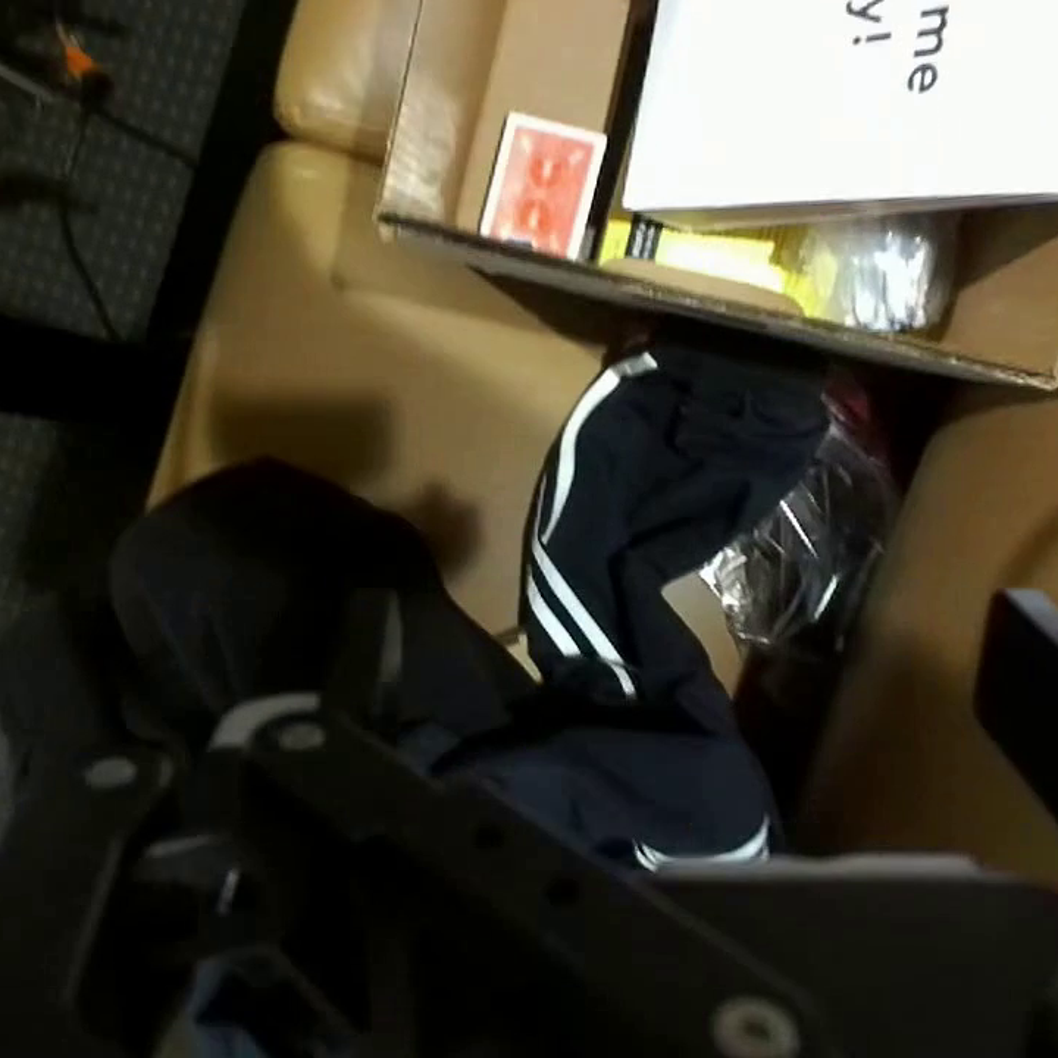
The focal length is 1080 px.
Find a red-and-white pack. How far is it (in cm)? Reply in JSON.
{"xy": [542, 184], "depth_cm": 70.7}
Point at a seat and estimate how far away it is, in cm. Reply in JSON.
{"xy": [416, 340], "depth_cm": 74.9}
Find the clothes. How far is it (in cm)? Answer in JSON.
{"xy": [638, 773], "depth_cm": 51.4}
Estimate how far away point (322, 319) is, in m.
0.767
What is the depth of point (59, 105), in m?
1.308
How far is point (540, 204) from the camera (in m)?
0.708
